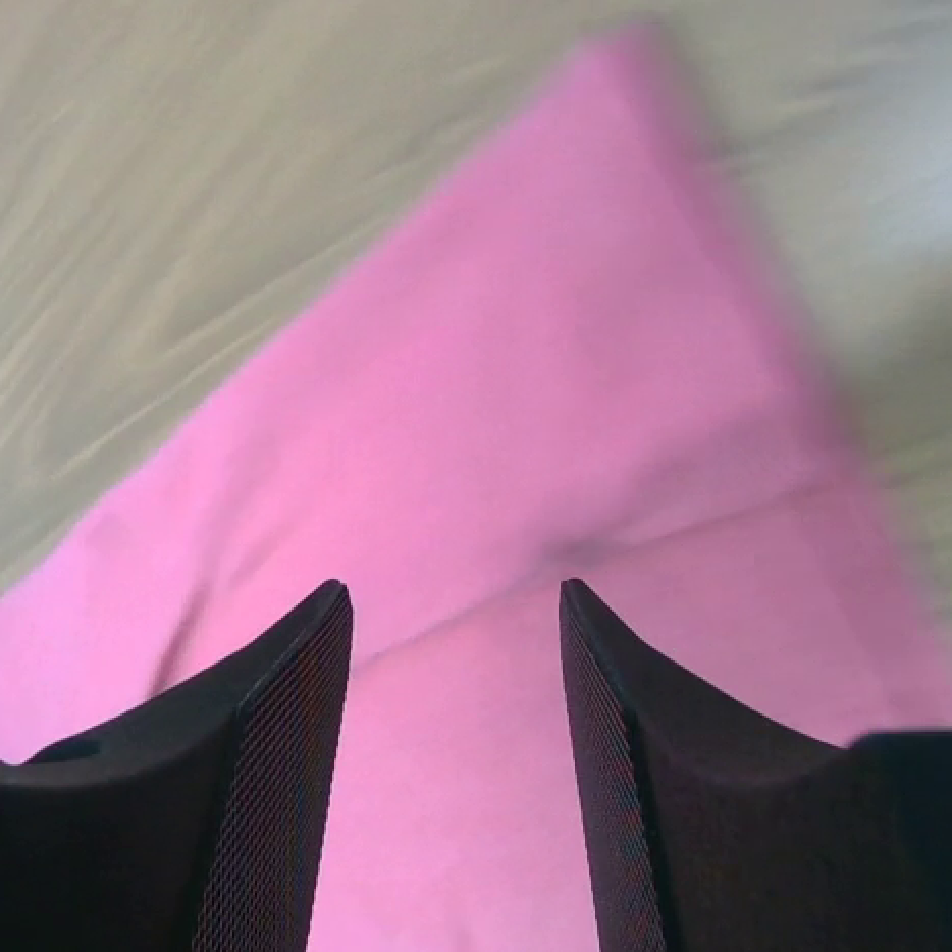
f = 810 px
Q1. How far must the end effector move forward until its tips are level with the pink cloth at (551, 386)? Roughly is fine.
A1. The gripper's remaining advance to be level with the pink cloth is 10 cm.

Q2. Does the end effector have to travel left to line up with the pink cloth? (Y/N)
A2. N

